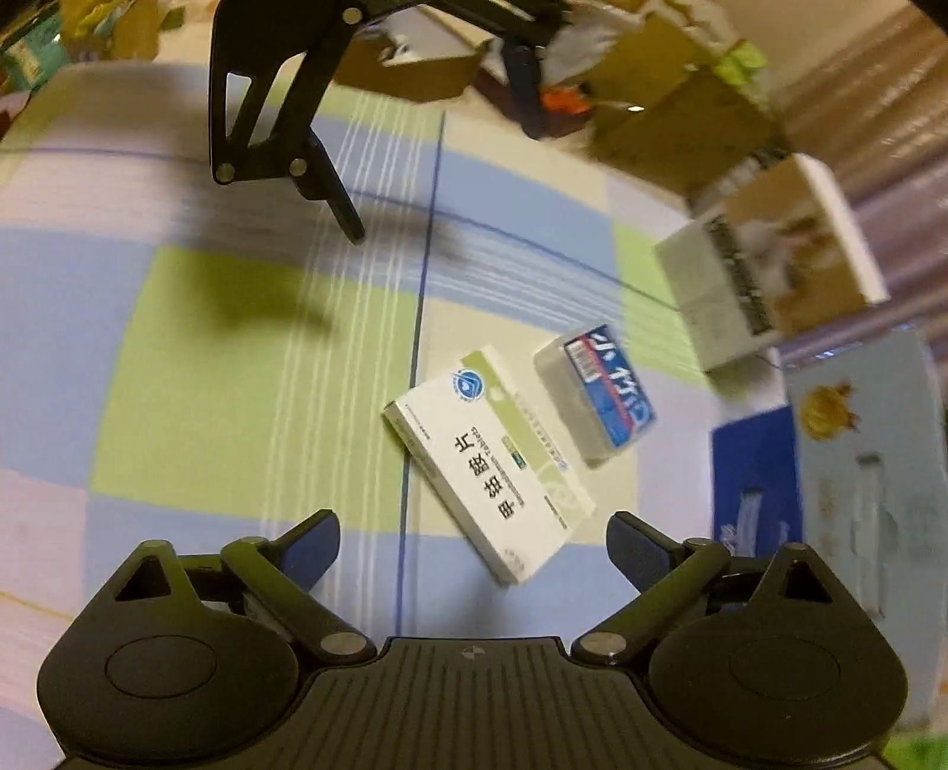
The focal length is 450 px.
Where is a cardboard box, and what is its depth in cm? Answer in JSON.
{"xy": [485, 453], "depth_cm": 21.5}
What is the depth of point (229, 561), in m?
0.077
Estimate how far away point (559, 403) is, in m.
0.275
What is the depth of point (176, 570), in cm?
6.7
